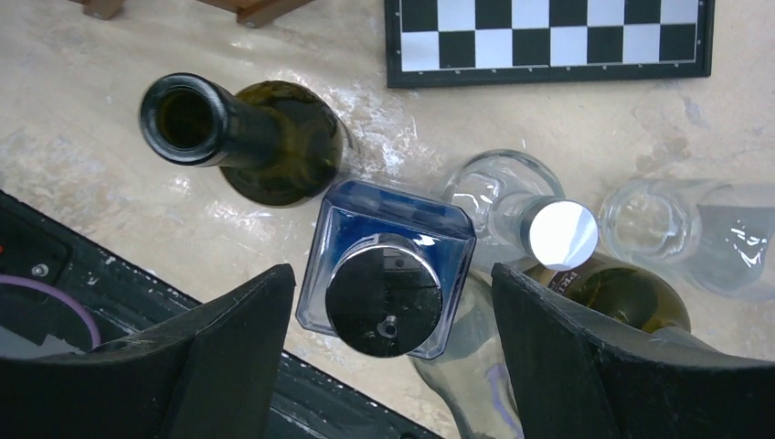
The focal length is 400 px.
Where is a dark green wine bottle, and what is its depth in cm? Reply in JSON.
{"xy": [267, 133], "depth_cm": 16.7}
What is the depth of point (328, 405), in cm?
44.1
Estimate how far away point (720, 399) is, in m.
0.05
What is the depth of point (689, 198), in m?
0.42
